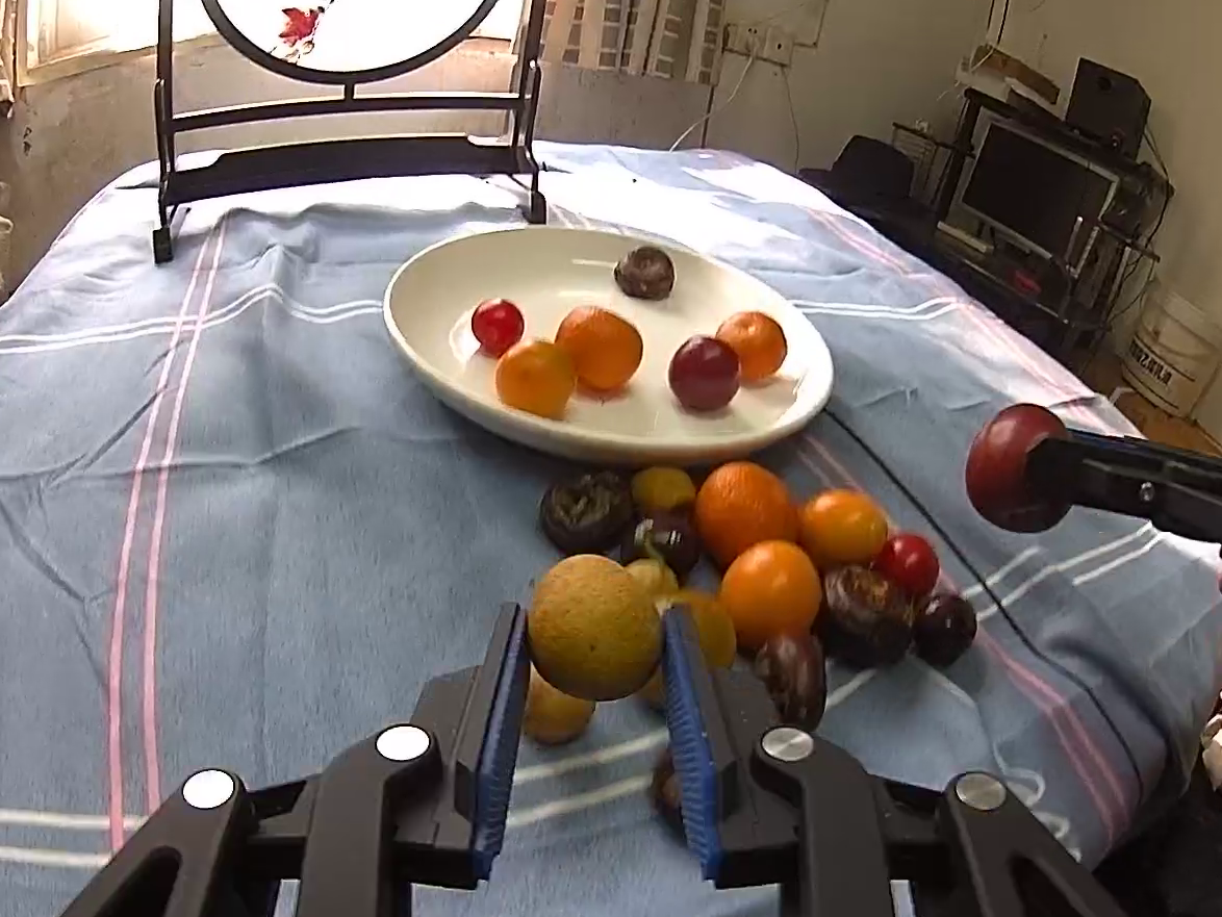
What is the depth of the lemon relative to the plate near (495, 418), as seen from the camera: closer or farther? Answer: Closer
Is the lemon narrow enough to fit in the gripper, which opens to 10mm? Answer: No
